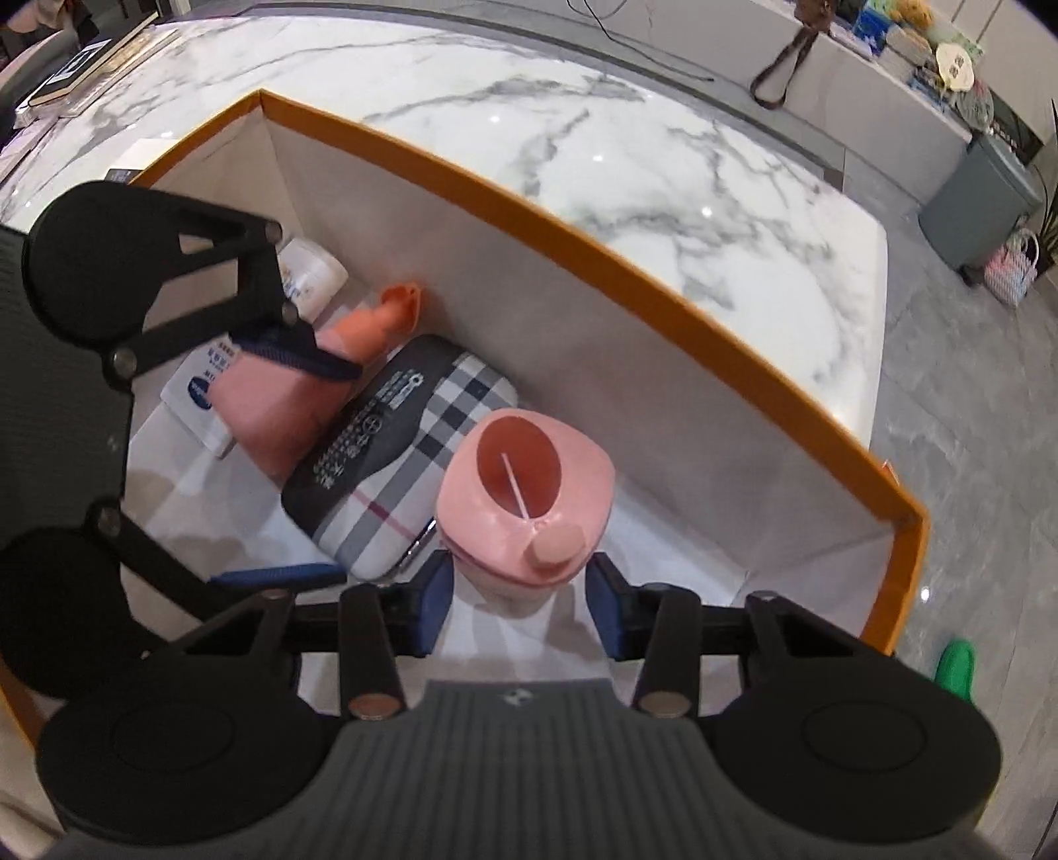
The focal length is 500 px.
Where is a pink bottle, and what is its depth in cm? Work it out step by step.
Pixel: (527, 488)
Endpoints: (447, 468), (597, 543)
Size in pixels = sqrt((597 - 447)^2 + (543 - 468)^2) = 168 px
Actual size: about 4.5 cm
Distance = focal length * actual size / size in pixels = 500 * 4.5 / 168 = 13.4 cm
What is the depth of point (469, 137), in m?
0.30
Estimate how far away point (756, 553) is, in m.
0.19
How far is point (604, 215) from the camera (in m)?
0.28
